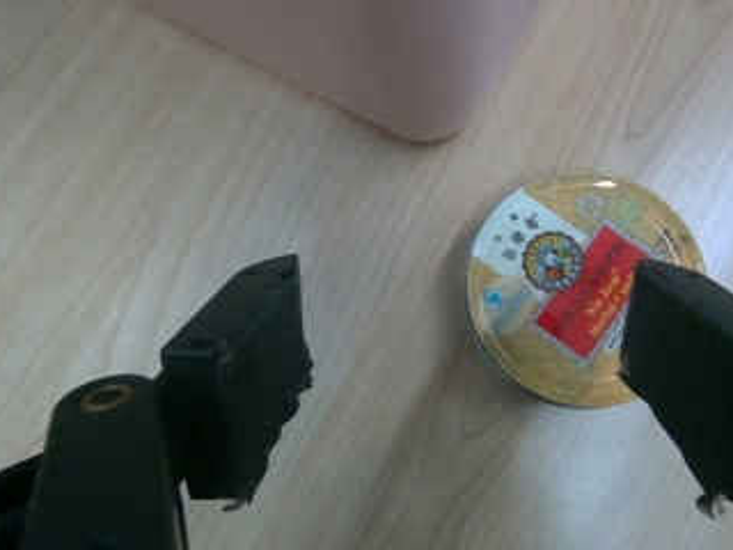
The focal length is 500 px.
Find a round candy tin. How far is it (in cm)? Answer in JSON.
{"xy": [566, 237], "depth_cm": 14.8}
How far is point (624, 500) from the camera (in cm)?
15.5
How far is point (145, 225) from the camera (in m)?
0.18
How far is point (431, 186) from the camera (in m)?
0.18
